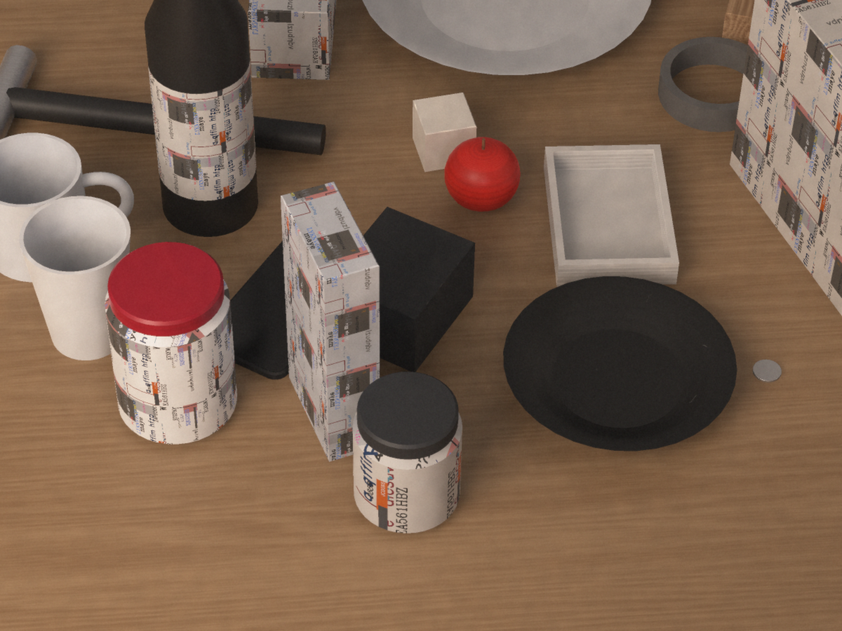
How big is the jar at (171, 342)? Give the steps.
Actual span ≈ 14.7 cm
Endpoints: (160, 243), (183, 442)
Span in pixels = √((183 − 160)² + (442 − 243)²) = 200 px
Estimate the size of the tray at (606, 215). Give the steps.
Actual span ≈ 9.5 cm
Endpoints: (549, 216), (671, 214)
Span in pixels = √((671 − 549)² + (216 − 214)²) = 122 px
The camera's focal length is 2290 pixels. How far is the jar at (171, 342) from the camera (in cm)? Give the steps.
Distance = focal length × actual span / span in pixels = 2290 × 14.7 / 200 = 168.3 cm
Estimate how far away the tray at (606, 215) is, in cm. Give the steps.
Distance = focal length × actual span / span in pixels = 2290 × 9.5 / 122 = 178.3 cm
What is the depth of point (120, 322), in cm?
157.9
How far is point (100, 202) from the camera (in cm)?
167.3
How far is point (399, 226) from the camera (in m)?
1.72
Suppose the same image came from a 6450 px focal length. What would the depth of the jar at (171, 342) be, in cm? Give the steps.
Distance = focal length × actual span / span in pixels = 6450 × 14.7 / 200 = 474.1 cm
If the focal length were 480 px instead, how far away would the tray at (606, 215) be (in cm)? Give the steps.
Distance = focal length × actual span / span in pixels = 480 × 9.5 / 122 = 37.4 cm
